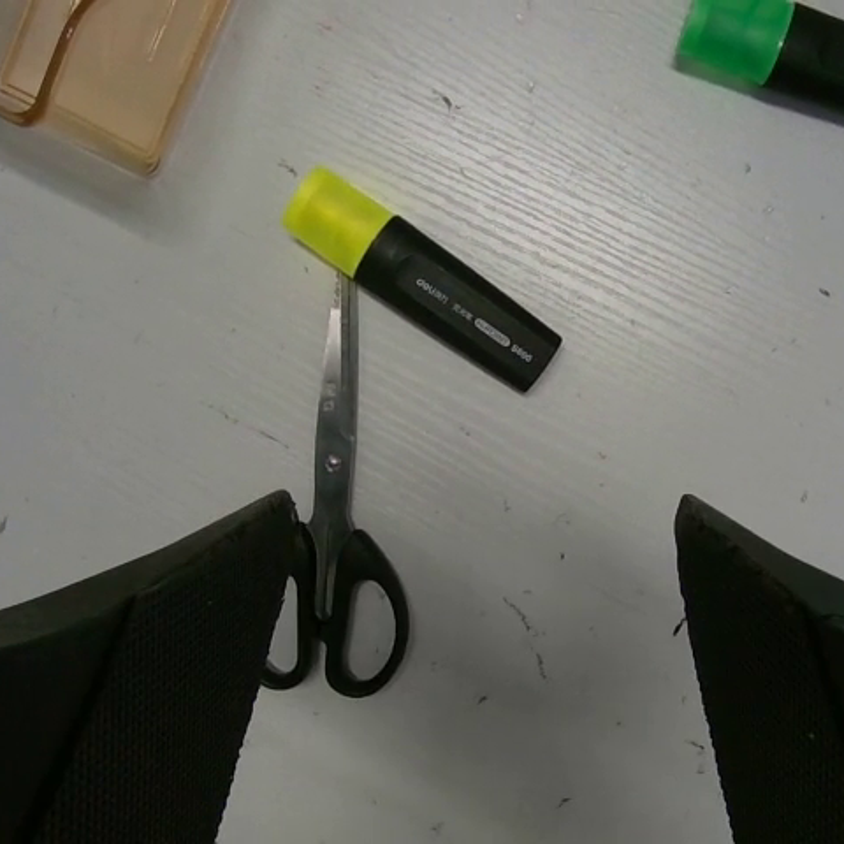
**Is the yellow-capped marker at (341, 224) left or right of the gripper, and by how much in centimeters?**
5.3 centimetres to the left

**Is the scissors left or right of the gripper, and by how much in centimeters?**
5.7 centimetres to the left

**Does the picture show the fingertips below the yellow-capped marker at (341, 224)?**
yes

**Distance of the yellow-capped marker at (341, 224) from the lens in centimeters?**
23.5 centimetres

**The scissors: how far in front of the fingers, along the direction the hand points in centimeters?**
4.2 centimetres

